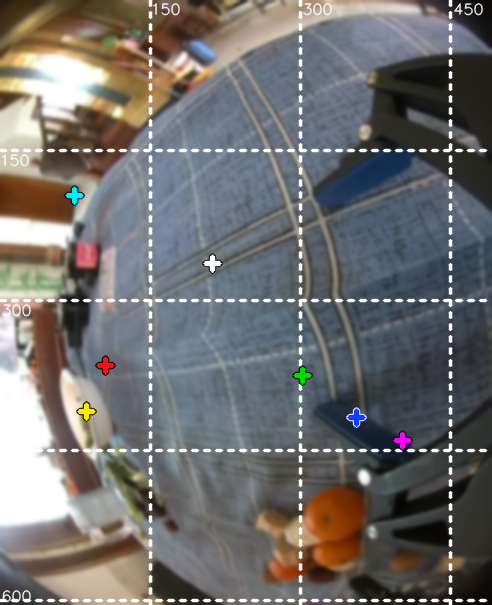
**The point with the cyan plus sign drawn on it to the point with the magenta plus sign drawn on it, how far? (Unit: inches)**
199.1

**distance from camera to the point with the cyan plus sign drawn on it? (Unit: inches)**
122.8

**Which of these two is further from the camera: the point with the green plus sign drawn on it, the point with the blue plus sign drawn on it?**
point with the green plus sign drawn on it

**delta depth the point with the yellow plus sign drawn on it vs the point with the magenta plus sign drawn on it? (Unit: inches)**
6.8

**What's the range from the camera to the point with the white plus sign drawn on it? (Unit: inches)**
6.2

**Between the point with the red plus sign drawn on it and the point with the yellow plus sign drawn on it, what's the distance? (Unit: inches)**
2.9

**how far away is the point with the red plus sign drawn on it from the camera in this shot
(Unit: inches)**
10.9

